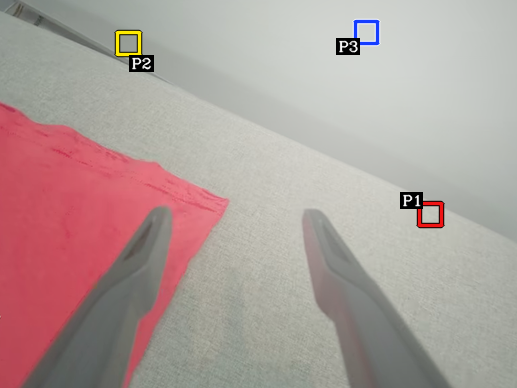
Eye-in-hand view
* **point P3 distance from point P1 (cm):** 20
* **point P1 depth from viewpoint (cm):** 33
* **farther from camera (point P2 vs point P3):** point P2
